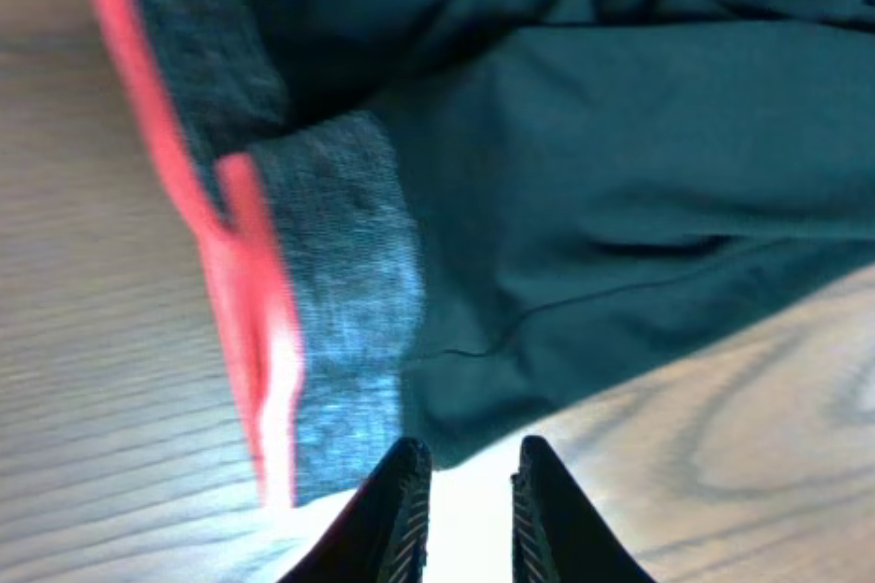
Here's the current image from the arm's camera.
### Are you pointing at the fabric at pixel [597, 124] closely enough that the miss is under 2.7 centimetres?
no

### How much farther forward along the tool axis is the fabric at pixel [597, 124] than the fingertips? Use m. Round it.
0.18 metres

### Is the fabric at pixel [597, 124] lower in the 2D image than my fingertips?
no

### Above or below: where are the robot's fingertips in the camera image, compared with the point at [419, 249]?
below

